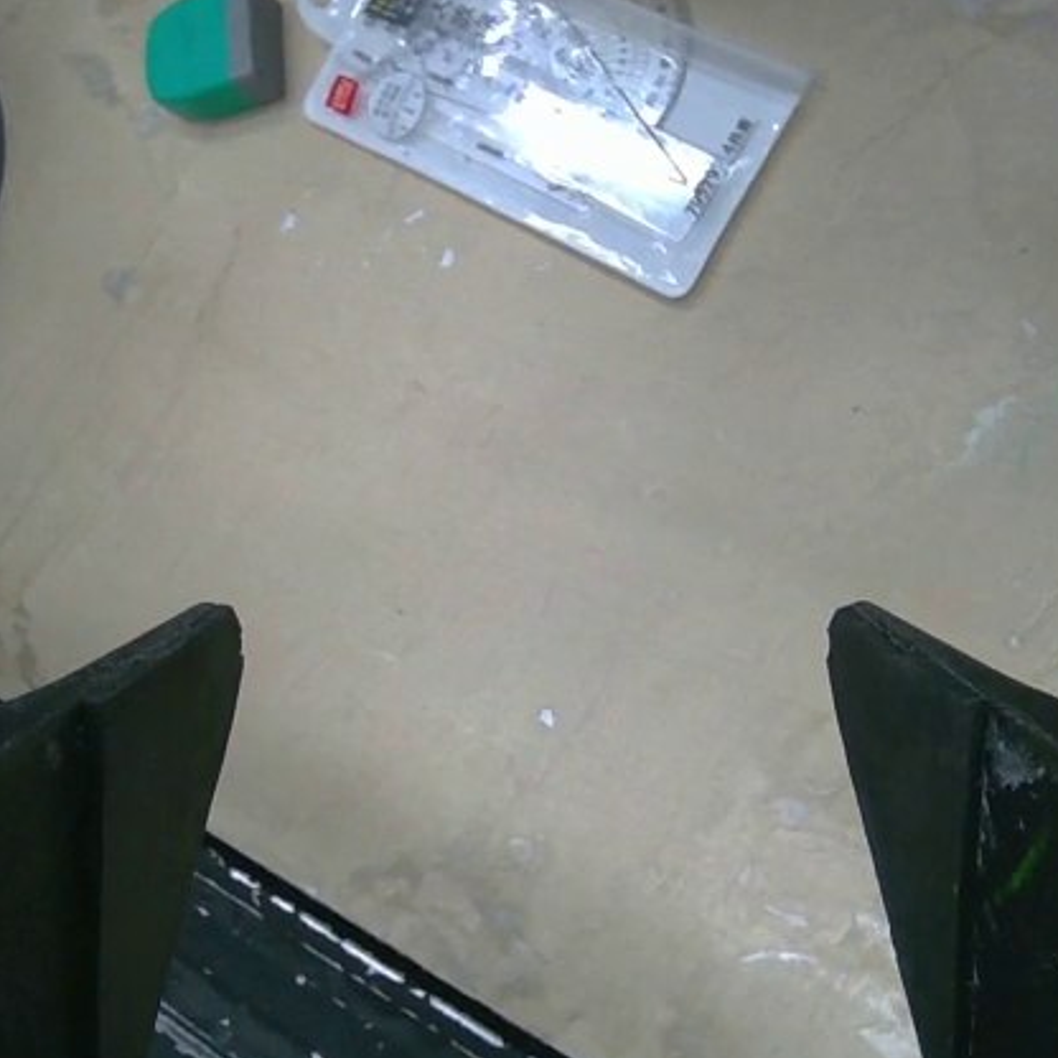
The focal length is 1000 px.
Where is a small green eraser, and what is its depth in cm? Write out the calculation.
Location: (217, 41)
Endpoints: (146, 48), (283, 48)
Span in pixels = 283 - 146 = 137 px
True span ≈ 5.4 cm
Depth = focal length * true span / span in pixels = 1000 * 5.4 / 137 = 39.4 cm
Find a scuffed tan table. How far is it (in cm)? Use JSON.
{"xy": [550, 481], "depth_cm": 33.7}
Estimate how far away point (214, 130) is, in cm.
40.0
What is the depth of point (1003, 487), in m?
0.288
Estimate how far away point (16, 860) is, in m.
0.086
